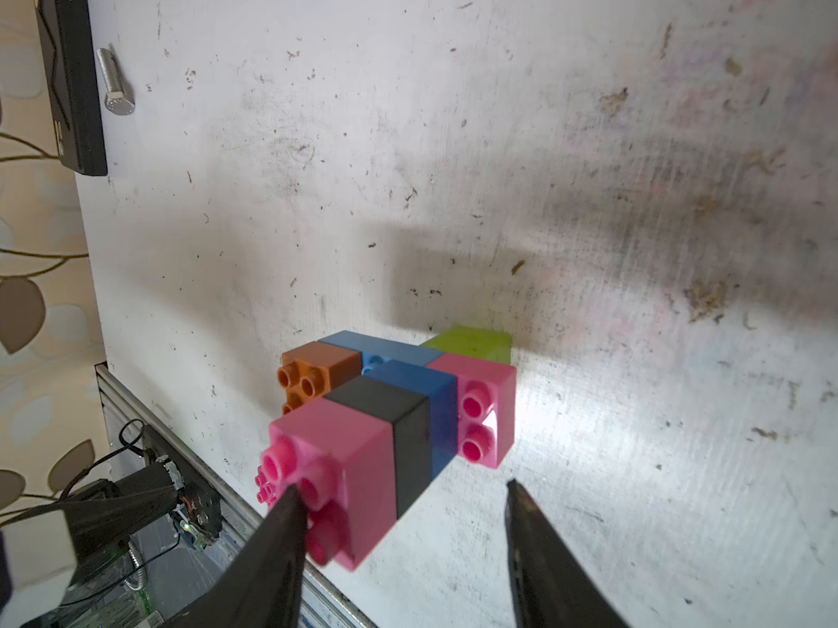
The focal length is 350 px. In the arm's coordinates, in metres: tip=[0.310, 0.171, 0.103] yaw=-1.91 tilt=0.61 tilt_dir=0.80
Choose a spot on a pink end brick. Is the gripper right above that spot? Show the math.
Pink end brick: pixel (485, 387)
Going straight down, the gripper lands at: (476, 426)
Offset right in the image: about 0.001 m
Offset up in the image: about 0.014 m
Image right, in the arm's axes = (cos(yaw), sin(yaw)) = (cos(-1.91), sin(-1.91)) = (-0.333, -0.943)
Image up, in the arm's axes = (-sin(yaw), cos(yaw)) = (0.943, -0.333)
Move = offset right * image right + offset up * image up = 0.001 * (-0.333, -0.943) + 0.014 * (0.943, -0.333) = (0.013, -0.006) m
Goal = tip + move = (0.310, 0.171) + (0.013, -0.006) = (0.323, 0.165) m
Distance to move = sqrt(0.013^2 + (-0.006)^2) = 0.014 m
Lined up (within 0.02 m)? 0.014 < 0.02, so yes
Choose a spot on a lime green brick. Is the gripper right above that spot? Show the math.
Lime green brick: pixel (464, 341)
Going straight down, the gripper lands at: (476, 426)
Offset right in the image: about -0.024 m
Offset up in the image: about 0.017 m
Image right, in the arm's axes = (cos(yaw), sin(yaw)) = (cos(-1.91), sin(-1.91)) = (-0.333, -0.943)
Image up, in the arm's axes = (-sin(yaw), cos(yaw)) = (0.943, -0.333)
Move = offset right * image right + offset up * image up = -0.024 * (-0.333, -0.943) + 0.017 * (0.943, -0.333) = (0.024, 0.017) m
Goal = tip + move = (0.310, 0.171) + (0.024, 0.017) = (0.334, 0.188) m
Distance to move = sqrt(0.024^2 + 0.017^2) = 0.029 m
Lined up (within 0.02 m)? 0.029 >= 0.02, so no
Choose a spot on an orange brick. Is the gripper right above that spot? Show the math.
Orange brick: pixel (317, 367)
Going straight down, the gripper lands at: (476, 426)
Offset right in the image: about -0.068 m
Offset up in the image: about 0.012 m
Image right, in the arm's axes = (cos(yaw), sin(yaw)) = (cos(-1.91), sin(-1.91)) = (-0.333, -0.943)
Image up, in the arm's axes = (-sin(yaw), cos(yaw)) = (0.943, -0.333)
Move = offset right * image right + offset up * image up = -0.068 * (-0.333, -0.943) + 0.012 * (0.943, -0.333) = (0.034, 0.060) m
Goal = tip + move = (0.310, 0.171) + (0.034, 0.060) = (0.344, 0.231) m
Distance to move = sqrt(0.034^2 + 0.060^2) = 0.069 m
Lined up (within 0.02 m)? 0.069 >= 0.02, so no
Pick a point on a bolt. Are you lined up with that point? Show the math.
Bolt: pixel (118, 101)
Going straight down, the gripper lands at: (476, 426)
Offset right in the image: about -0.401 m
Offset up in the image: about 0.177 m
Image right, in the arm's axes = (cos(yaw), sin(yaw)) = (cos(-1.91), sin(-1.91)) = (-0.333, -0.943)
Image up, in the arm's axes = (-sin(yaw), cos(yaw)) = (0.943, -0.333)
Move = offset right * image right + offset up * image up = -0.401 * (-0.333, -0.943) + 0.177 * (0.943, -0.333) = (0.300, 0.319) m
Goal = tip + move = (0.310, 0.171) + (0.300, 0.319) = (0.610, 0.490) m
Distance to move = sqrt(0.300^2 + 0.319^2) = 0.438 m
Lined up (within 0.02 m)? 0.438 >= 0.02, so no
